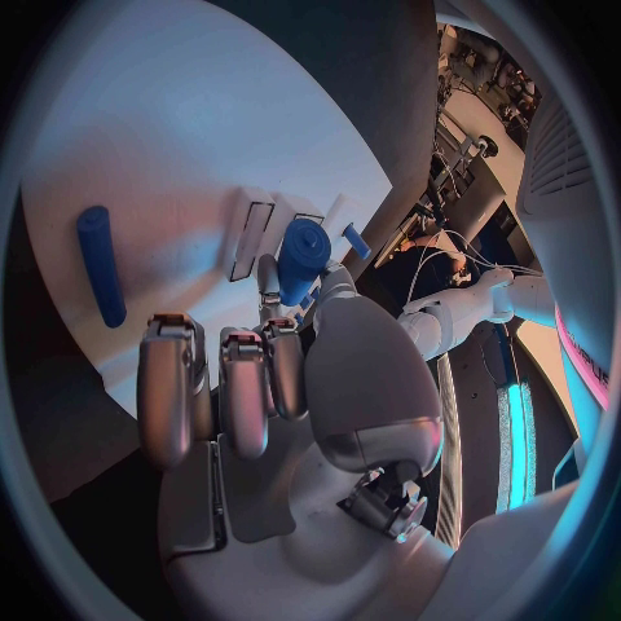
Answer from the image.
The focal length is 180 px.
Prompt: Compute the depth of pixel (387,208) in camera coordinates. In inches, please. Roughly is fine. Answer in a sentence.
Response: The estimated depth of pixel (387,208) from the camera is 13in.

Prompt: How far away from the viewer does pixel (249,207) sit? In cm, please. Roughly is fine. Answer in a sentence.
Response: Relative to the camera, pixel (249,207) sits at a depth of 9cm.

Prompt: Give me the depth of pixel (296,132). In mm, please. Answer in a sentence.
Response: In this image, the depth of pixel (296,132) is roughly 85mm.

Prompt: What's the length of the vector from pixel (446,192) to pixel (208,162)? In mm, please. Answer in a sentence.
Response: The direct distance between pixel (446,192) and pixel (208,162) works out to 1682mm.

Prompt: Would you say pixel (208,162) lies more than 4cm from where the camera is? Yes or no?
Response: Yes

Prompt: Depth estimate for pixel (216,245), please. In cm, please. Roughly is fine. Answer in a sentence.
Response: The camera is separated from pixel (216,245) by 10cm.

